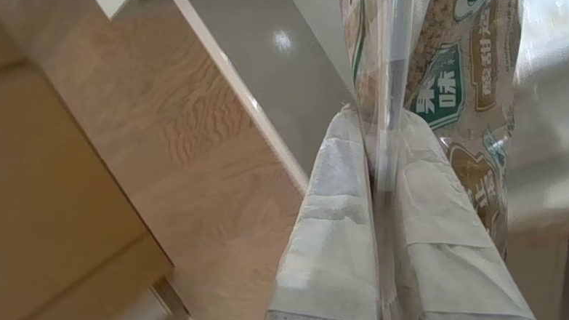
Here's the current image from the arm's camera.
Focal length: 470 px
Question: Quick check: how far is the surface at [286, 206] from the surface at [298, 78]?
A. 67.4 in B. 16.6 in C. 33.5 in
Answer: C.

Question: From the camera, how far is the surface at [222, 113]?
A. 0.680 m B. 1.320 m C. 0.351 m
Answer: B.

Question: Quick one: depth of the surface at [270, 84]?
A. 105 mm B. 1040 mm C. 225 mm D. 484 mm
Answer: D.

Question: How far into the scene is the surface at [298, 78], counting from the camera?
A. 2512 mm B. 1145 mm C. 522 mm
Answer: C.

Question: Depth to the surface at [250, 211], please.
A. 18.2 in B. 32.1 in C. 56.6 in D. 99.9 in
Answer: C.

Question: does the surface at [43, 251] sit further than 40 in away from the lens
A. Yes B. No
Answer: A.

